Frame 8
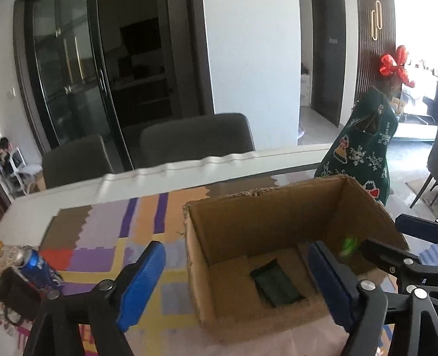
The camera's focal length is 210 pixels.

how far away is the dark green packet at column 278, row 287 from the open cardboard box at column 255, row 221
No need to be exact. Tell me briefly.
About 11 centimetres, straight-line.

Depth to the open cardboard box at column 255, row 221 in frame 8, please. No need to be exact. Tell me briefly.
Maybe 28 centimetres.

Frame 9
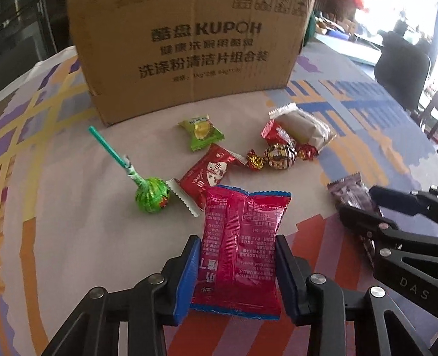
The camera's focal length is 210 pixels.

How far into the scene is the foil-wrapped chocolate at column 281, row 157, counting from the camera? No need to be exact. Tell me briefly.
That's 16 centimetres.

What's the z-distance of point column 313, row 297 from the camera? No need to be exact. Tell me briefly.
Estimated at 6 centimetres.

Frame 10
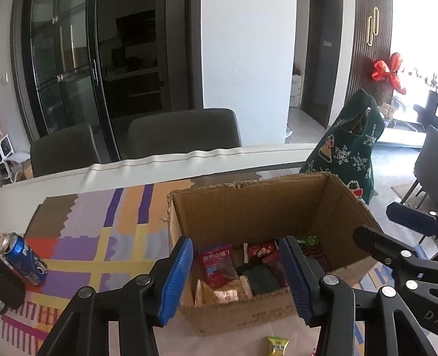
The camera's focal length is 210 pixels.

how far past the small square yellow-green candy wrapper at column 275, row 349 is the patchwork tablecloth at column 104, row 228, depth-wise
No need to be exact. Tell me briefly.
My estimate is 20 centimetres.

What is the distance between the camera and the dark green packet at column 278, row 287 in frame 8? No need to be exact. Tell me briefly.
27 centimetres, roughly.

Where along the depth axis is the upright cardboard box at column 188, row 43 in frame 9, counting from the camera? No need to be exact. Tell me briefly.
16 centimetres.

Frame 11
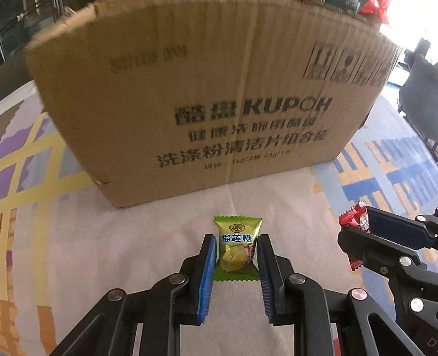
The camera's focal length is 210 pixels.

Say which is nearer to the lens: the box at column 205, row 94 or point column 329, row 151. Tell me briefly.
The box at column 205, row 94 is in front.

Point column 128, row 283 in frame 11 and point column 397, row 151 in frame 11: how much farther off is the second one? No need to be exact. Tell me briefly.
About 9 centimetres.

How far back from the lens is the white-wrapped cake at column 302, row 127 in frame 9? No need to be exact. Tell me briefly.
The depth is 17 centimetres.

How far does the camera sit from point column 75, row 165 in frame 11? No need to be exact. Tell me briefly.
Approximately 20 centimetres.

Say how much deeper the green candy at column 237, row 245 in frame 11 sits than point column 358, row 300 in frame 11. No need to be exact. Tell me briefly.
Roughly 6 centimetres.

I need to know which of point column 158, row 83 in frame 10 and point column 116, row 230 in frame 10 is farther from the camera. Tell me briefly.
Point column 158, row 83 in frame 10 is the farther one.

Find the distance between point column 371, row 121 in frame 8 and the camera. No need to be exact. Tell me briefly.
I'd say 31 centimetres.

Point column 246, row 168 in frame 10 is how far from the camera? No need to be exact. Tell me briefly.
Close to 56 centimetres.

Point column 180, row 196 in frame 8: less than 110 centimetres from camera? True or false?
True.

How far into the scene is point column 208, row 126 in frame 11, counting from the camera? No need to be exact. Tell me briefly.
It's roughly 12 centimetres from the lens.

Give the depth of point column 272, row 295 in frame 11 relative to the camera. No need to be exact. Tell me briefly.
Maybe 7 centimetres.

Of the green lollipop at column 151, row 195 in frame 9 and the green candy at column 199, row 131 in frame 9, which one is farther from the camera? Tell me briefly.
The green candy is the more distant one.

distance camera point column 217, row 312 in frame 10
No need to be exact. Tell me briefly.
Point column 217, row 312 in frame 10 sits about 15 centimetres away.

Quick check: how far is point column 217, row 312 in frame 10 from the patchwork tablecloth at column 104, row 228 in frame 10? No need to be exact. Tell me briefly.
Estimated: 35 centimetres.

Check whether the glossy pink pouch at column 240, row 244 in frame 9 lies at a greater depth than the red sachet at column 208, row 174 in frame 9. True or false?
False.

